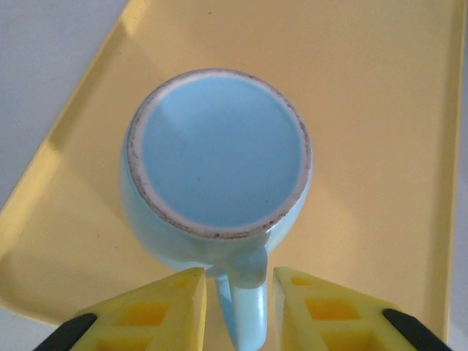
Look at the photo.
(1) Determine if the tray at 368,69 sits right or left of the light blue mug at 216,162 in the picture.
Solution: Right
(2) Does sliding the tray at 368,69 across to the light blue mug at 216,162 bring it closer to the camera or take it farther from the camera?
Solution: Closer
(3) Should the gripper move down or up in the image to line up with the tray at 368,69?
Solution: Up
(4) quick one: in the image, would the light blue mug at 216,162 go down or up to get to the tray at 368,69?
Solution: Up
